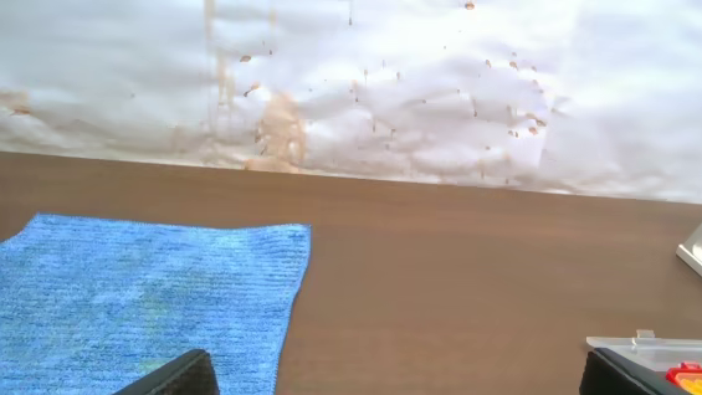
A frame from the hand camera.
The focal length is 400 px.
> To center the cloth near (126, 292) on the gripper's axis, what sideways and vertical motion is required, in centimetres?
left by 24.1cm and down by 13.3cm
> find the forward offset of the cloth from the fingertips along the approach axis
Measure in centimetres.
19.8cm
